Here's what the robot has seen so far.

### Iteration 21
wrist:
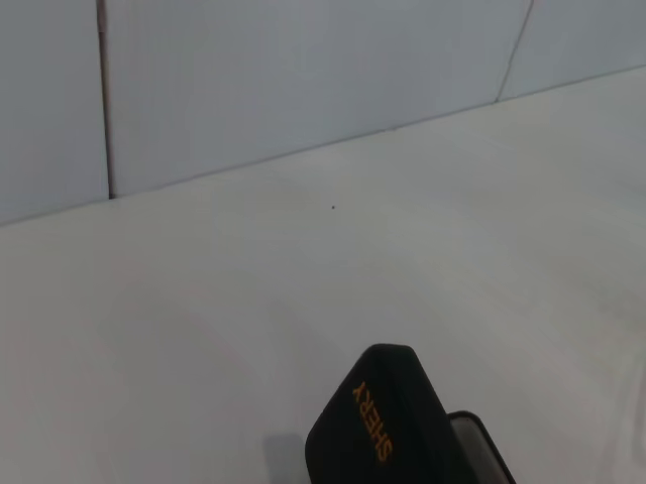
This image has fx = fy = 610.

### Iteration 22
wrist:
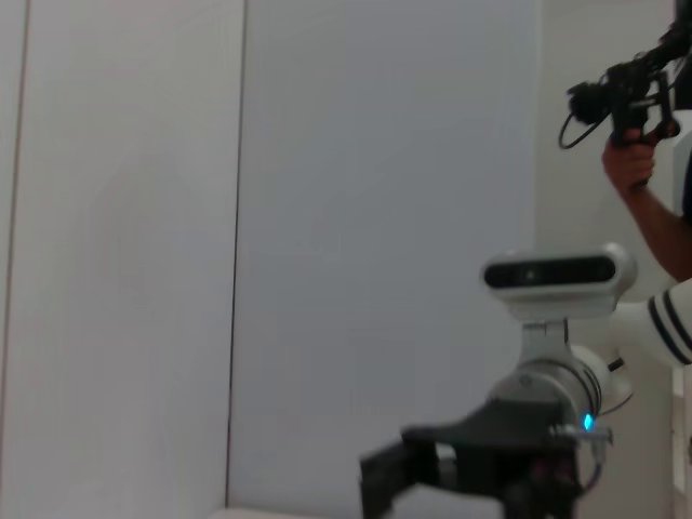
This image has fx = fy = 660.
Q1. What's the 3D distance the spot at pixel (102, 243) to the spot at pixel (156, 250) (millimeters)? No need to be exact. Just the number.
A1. 91

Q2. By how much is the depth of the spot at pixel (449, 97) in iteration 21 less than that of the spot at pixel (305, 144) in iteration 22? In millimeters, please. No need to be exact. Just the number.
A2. 299

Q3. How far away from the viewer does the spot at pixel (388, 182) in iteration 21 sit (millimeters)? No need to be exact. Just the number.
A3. 470

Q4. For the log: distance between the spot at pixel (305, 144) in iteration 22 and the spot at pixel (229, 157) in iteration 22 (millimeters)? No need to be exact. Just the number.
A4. 100

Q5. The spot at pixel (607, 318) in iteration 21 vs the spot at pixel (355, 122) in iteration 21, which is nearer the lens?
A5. spot at pixel (607, 318) in iteration 21

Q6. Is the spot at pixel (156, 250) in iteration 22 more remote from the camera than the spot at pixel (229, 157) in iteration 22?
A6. No

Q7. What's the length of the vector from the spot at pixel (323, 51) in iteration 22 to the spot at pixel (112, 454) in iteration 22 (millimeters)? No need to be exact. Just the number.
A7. 547

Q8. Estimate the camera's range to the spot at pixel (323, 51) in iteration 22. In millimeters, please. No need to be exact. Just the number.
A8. 860

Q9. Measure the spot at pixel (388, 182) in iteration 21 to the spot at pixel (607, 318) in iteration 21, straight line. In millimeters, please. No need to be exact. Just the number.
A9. 178

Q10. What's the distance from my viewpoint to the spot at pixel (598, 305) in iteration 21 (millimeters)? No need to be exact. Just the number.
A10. 391

